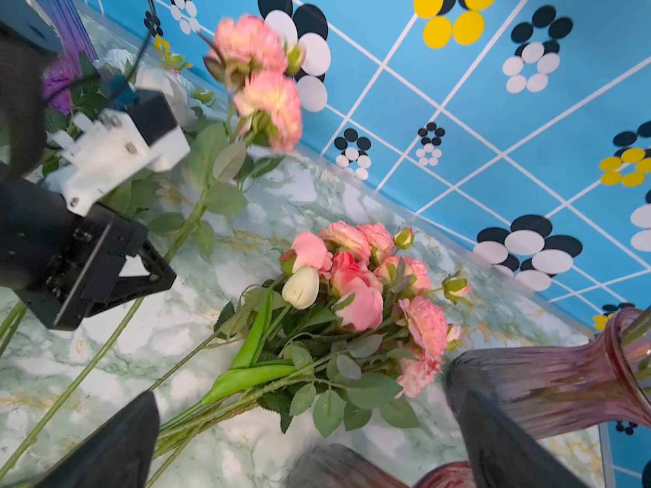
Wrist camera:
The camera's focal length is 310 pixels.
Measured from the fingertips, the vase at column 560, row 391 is 13.1 in away.
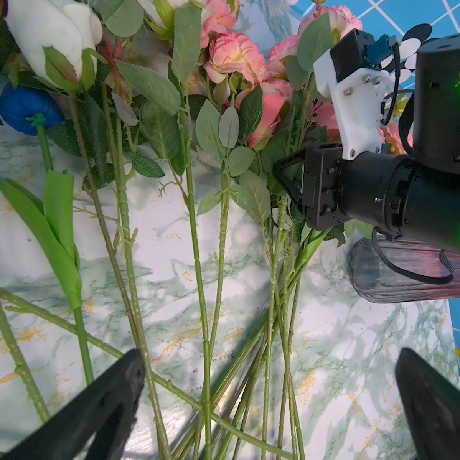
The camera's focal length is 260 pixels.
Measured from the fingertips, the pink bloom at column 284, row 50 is 12.7 in away.
